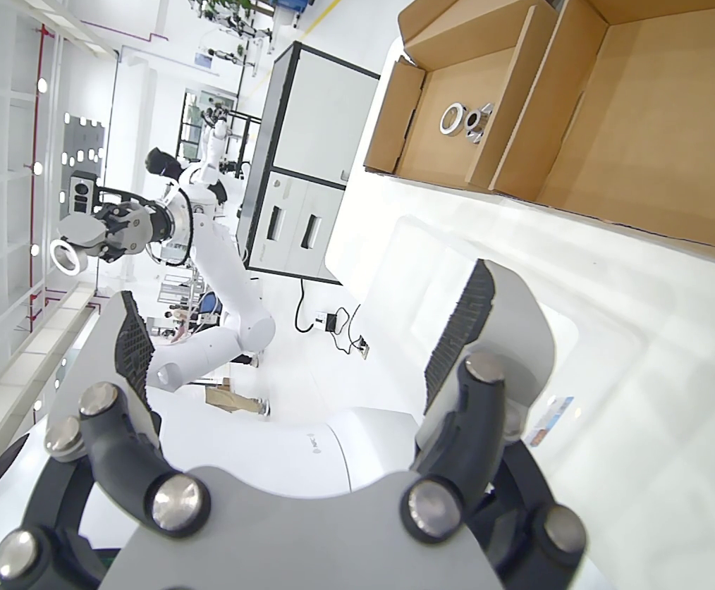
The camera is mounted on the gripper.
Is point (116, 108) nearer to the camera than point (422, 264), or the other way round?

point (422, 264)

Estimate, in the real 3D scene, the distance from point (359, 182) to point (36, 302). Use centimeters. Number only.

683.8

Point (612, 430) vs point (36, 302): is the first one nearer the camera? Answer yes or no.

yes

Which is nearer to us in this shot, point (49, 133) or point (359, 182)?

point (359, 182)

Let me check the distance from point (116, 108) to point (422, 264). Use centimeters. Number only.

658.7

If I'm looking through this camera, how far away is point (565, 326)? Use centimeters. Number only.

37.4

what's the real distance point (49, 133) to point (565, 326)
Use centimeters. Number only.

694.4

